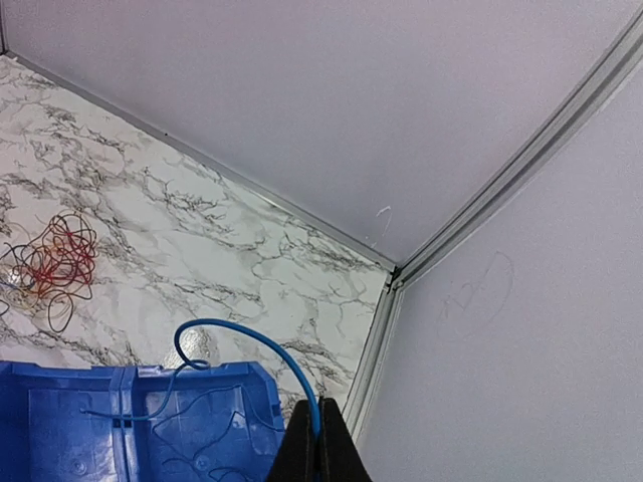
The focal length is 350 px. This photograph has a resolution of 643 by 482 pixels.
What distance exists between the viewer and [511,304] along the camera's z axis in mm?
328

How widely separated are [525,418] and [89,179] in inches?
26.04

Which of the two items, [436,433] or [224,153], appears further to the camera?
[224,153]

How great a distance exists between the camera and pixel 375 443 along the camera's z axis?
412 mm

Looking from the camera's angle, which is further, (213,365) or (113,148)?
(113,148)

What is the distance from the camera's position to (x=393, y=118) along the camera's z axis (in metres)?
0.461

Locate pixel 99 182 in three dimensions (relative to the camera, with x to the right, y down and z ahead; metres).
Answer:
(-0.354, -0.093, 0.497)

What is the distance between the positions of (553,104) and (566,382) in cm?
34.1

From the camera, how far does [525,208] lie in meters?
0.386

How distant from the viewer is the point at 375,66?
0.416m

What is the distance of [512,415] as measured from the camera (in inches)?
9.43

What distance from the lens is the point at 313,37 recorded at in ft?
1.358

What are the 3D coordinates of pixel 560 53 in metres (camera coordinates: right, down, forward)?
(0.302, -0.225, 0.306)

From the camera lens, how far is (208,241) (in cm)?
51.7

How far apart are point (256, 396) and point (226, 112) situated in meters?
0.441

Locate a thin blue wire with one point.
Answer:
[243, 328]

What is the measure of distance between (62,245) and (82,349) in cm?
16.2

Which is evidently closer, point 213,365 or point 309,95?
point 213,365
